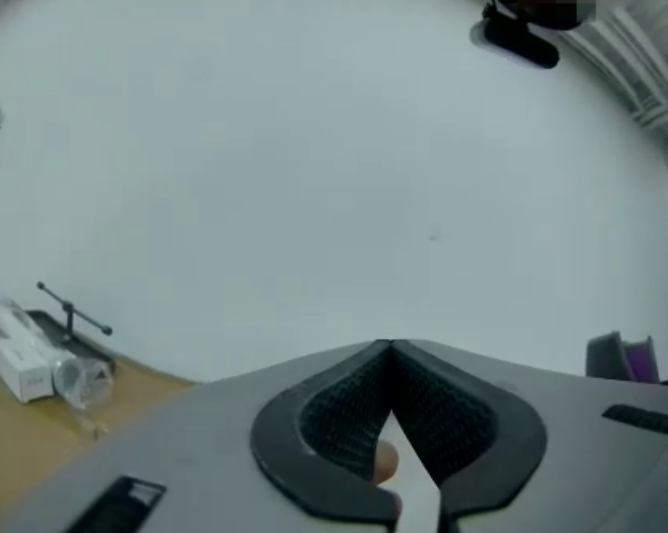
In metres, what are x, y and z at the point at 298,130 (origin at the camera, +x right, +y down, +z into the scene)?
(-0.096, -0.325, 0.535)

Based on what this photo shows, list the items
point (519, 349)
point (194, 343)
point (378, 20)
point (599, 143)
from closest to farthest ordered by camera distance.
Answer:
point (194, 343) < point (519, 349) < point (378, 20) < point (599, 143)

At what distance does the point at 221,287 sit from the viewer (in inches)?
19.27

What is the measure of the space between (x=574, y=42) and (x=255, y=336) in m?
2.460

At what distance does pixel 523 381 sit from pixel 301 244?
476 mm

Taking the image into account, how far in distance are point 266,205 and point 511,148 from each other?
78.1 cm

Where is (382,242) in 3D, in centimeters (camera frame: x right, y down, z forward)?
(10.6, -5.2, 53.0)

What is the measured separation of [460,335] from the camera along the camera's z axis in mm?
528

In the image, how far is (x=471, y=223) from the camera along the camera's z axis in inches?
21.92

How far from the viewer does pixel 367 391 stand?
96 mm

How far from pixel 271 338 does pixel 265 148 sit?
1.365ft

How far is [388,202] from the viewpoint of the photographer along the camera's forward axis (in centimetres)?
54.1

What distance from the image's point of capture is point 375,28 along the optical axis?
0.599 metres

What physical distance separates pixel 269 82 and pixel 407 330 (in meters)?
0.719

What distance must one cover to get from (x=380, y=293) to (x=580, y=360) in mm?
762

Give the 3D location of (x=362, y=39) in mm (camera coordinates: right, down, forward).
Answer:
(61, -749, 587)

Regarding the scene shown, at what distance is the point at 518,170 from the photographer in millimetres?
593

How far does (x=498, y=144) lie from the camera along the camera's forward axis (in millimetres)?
595

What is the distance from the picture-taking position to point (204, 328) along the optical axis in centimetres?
47.9

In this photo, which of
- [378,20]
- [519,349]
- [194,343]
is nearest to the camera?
[194,343]

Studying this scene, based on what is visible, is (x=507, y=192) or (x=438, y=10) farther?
(x=438, y=10)

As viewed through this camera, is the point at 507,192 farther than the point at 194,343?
Yes

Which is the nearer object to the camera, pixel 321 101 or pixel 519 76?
pixel 321 101
